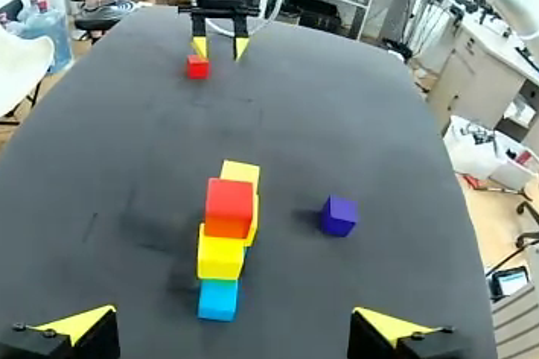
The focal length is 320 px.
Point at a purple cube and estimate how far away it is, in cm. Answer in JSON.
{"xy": [337, 219], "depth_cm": 32.4}
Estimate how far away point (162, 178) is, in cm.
36.5
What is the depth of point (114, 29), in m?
0.601
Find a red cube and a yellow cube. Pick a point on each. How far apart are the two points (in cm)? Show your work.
Red cube: at (229, 204), depth ≈ 20.8 cm
Yellow cube: at (220, 253), depth ≈ 21.6 cm
Difference in the image plane ≈ 3.4 cm
Depth difference = 21.6 - 20.8 = 0.8 cm
Total distance = √(difference in the image plane² + depth difference²) = √(3.4² + 0.8²) = 3.5 cm
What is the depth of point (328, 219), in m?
0.329
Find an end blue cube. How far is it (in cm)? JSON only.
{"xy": [220, 294], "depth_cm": 25.7}
